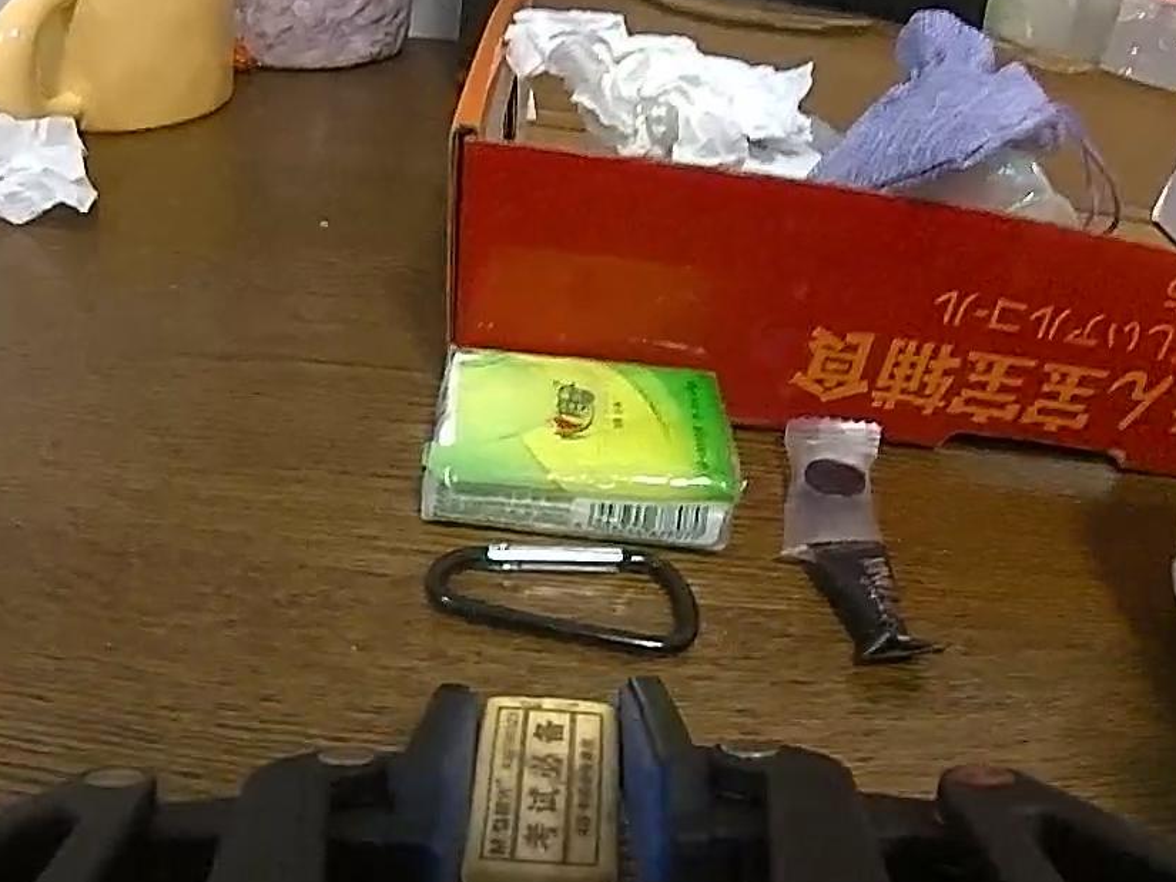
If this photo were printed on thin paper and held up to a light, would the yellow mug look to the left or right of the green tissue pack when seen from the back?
Right
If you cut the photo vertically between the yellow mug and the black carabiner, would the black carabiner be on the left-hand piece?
No
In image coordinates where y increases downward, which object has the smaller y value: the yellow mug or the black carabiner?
The yellow mug
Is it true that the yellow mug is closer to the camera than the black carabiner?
No
